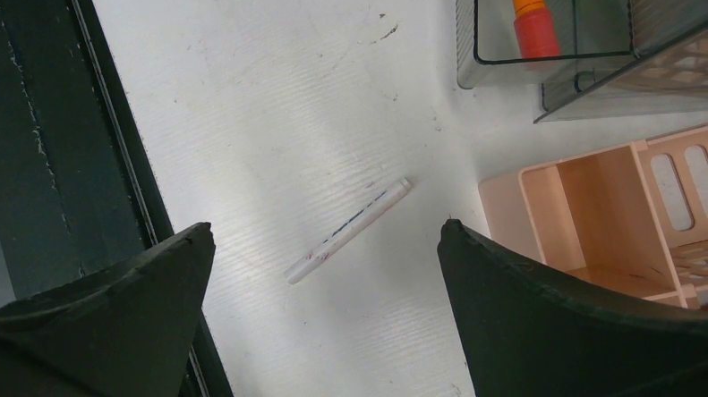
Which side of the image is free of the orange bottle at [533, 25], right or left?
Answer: Left
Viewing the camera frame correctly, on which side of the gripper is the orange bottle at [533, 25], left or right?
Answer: Right
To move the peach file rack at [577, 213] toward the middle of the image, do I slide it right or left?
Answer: Left
